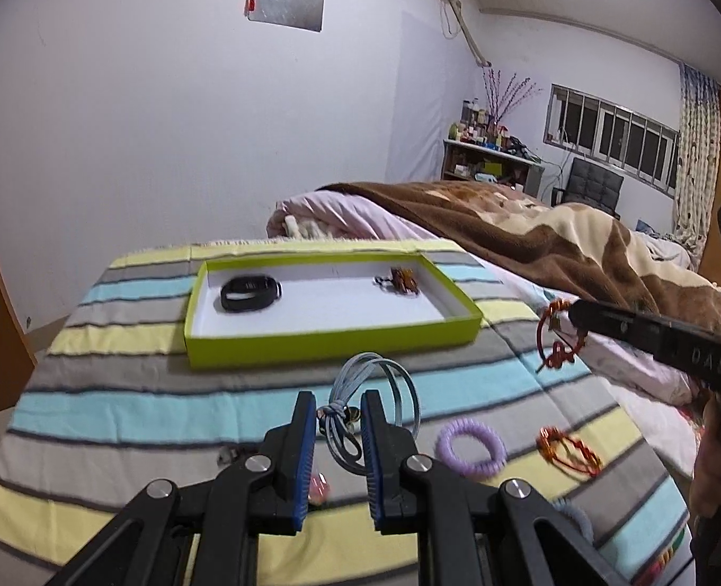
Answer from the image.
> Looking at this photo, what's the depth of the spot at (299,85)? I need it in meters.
1.271m
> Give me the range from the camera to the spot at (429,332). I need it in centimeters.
29.4cm
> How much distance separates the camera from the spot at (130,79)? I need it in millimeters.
752mm
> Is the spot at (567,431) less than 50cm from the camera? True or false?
True
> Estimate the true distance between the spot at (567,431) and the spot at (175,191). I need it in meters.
1.366m
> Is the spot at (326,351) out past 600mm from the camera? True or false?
False
